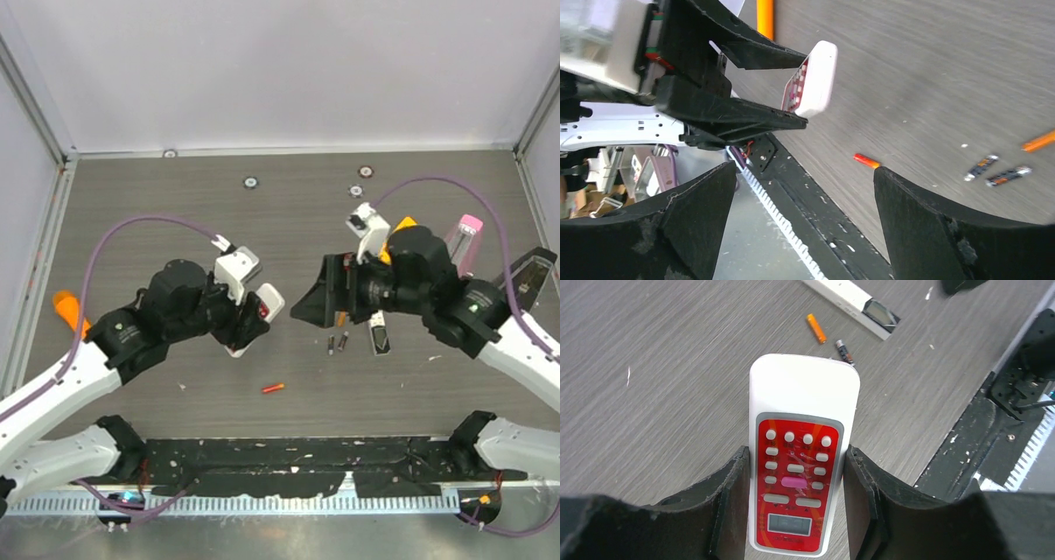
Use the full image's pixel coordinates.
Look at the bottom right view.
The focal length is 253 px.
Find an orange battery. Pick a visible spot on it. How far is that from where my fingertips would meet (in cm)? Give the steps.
Where the fingertips would meet: pixel (802, 451), depth: about 14.9 cm
Orange battery: pixel (815, 327), depth: about 34.8 cm
Ahead = object depth - fingertip depth = 34.8 - 14.9 = 19.9 cm
Right of the fingertips: about 1.5 cm
Down from the fingertips: about -14.7 cm
Total distance = sqrt(ahead^2 + right^2 + down^2) = sqrt(19.9^2 + 1.5^2 + (-14.7)^2) = 24.8 cm
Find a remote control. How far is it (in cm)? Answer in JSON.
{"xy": [802, 391], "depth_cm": 12.1}
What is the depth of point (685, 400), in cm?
31.7
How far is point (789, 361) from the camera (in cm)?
12.0
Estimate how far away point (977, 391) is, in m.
0.38
